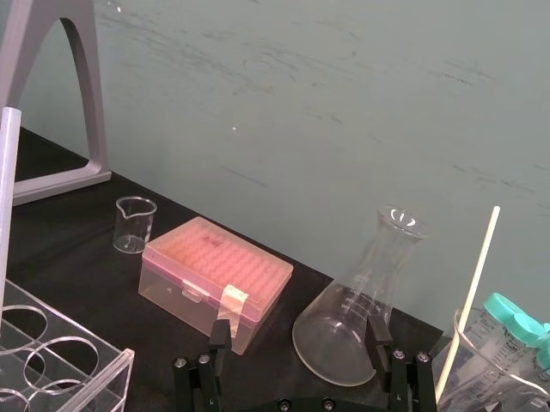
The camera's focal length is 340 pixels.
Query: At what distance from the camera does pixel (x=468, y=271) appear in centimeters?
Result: 63.2cm
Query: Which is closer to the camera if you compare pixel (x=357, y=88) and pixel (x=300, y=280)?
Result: Pixel (x=300, y=280)
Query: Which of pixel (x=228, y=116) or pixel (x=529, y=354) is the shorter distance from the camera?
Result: Pixel (x=529, y=354)
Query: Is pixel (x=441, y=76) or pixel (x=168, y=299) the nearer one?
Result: Pixel (x=168, y=299)
